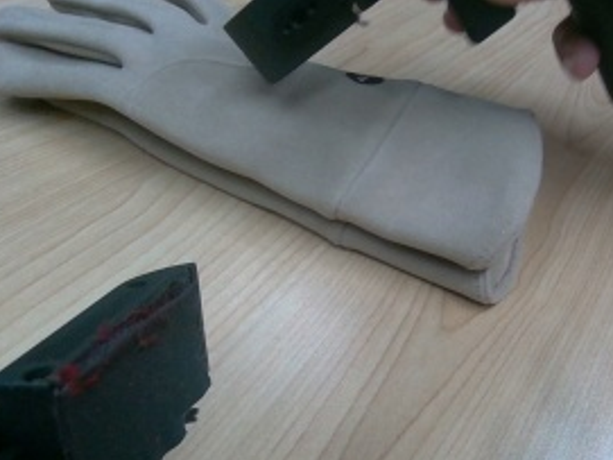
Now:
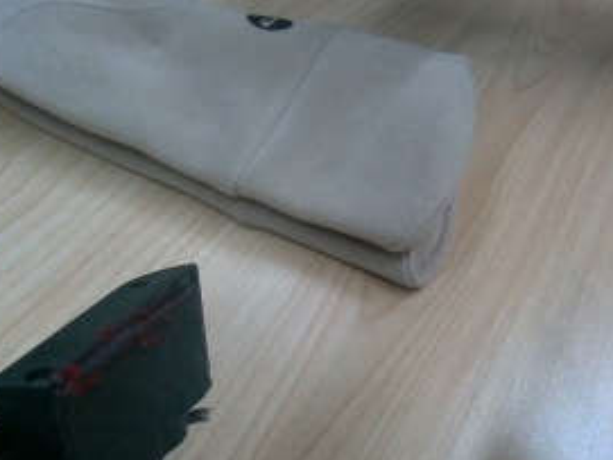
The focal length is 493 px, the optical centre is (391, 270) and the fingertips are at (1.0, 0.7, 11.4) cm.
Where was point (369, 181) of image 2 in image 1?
[451, 209]
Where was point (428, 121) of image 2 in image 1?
[501, 161]
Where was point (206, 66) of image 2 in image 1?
[312, 112]
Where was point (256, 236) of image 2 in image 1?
[346, 256]
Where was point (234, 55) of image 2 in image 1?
[335, 103]
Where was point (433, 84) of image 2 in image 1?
[504, 131]
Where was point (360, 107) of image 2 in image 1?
[444, 147]
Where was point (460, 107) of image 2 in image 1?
[529, 150]
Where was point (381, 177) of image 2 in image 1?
[461, 206]
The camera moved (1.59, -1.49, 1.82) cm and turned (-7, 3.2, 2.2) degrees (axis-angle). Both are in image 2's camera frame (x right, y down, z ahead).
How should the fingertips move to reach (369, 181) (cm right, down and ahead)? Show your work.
In image 1: (451, 209)
Lens distortion: small
Without the rotation = (451, 209) rotated by (7, -3.2, -2.2) degrees = (421, 145)
Parallax in x = 421 − 369 = 52 px
Pixels from centre = 421 − 391 = 30 px
Depth = (focal length × move right − pixels from centre × move ahead) ÷ parallax = (493 × 1.59 − 30 × 1.82) ÷ 52 = (783.87 − 54.6) ÷ 52 = 729.27 ÷ 52 = 14.0 cm
Right of the camera = (x − centre x) × depth ÷ focal length = (369 − 391) × 14.0 ÷ 493 = -0.6 cm
Down from the camera = (y − centre y) × depth ÷ focal length = (181 − 270) × 14.0 ÷ 493 = -2.5 cm
Offset = (right, down, depth) − fingertips = (-0.6, -2.5, 14.0) − (1.0, 0.7, 11.4) = (-1.6, -3.2, 2.6) cm
Between the fingers? no
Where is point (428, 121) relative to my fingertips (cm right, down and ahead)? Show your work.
In image 1: (501, 161)
Lens distortion: small
Without the rotation = (501, 161) rotated by (7, -3.2, -2.2) degrees = (470, 94)
Parallax in x = 470 − 428 = 42 px
Pixels from centre = 470 − 391 = 79 px
Depth = (focal length × move right − pixels from centre × move ahead) ÷ parallax = (493 × 1.59 − 79 × 1.82) ÷ 42 = (783.87 − 143.78) ÷ 42 = 640.09 ÷ 42 = 15.2 cm
Right of the camera = (x − centre x) × depth ÷ focal length = (428 − 391) × 15.2 ÷ 493 = 1.1 cm
Down from the camera = (y − centre y) × depth ÷ focal length = (121 − 270) × 15.2 ÷ 493 = -4.6 cm
Offset = (right, down, depth) − fingertips = (1.1, -4.6, 15.2) − (1.0, 0.7, 11.4) = (0.1, -5.3, 3.8) cm
Between the fingers? no
